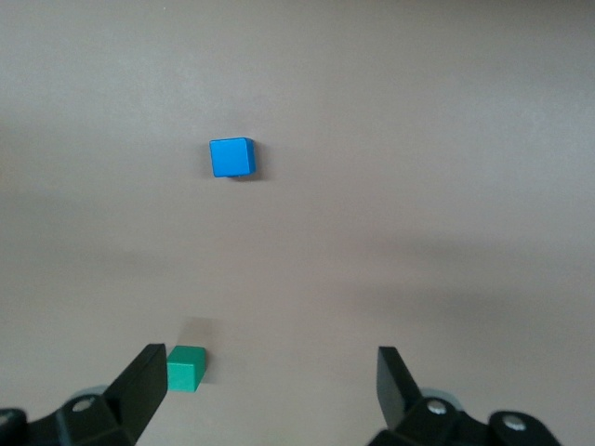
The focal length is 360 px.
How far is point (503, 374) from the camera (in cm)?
57.3
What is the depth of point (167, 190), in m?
0.540
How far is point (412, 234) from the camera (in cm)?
53.6
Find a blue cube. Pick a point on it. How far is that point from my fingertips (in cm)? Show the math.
Where the fingertips would meet: at (276, 355), depth ≈ 16.4 cm
Blue cube: at (232, 157), depth ≈ 47.5 cm
Ahead = object depth − fingertip depth = 47.5 − 16.4 = 31.1 cm
Right of the fingertips ≈ -7.8 cm
Down from the fingertips ≈ -14.8 cm
Total distance = √(ahead² + right² + down²) = √(31.1² + (-7.8)² + (-14.8)²) = 35.3 cm
